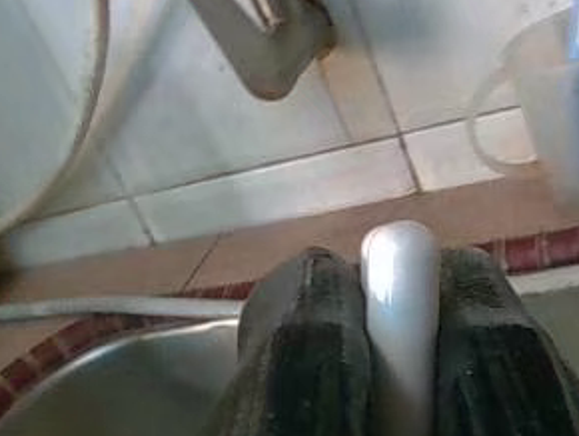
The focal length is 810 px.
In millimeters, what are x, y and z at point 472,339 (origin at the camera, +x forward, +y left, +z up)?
(71, -16, -11)

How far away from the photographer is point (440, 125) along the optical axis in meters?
0.432

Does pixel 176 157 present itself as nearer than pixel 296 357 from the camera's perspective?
No

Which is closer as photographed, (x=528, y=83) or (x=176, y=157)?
(x=528, y=83)

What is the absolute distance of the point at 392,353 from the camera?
3.01 inches

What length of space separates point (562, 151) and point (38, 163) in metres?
0.343

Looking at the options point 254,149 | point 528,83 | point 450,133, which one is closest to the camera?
point 528,83

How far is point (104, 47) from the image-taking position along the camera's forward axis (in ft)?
1.441

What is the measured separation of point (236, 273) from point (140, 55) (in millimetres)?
137

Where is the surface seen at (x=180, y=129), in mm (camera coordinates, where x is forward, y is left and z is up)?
(489, 64, 53)

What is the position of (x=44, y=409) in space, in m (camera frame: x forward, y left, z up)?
(0.463, 0.139, -0.109)

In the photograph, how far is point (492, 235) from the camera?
0.388m

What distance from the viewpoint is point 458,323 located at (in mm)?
75

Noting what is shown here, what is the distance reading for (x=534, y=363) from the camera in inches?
2.69

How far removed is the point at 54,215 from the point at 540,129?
0.344 metres

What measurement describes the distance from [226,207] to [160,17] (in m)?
0.123

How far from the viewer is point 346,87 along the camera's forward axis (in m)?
0.437

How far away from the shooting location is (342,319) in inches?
2.91

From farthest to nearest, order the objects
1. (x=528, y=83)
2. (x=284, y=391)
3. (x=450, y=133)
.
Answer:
(x=450, y=133) → (x=528, y=83) → (x=284, y=391)

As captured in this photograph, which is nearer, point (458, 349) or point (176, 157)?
point (458, 349)

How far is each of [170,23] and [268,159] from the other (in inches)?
3.72

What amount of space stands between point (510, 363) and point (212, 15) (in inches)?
12.33

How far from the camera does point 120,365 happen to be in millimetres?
470
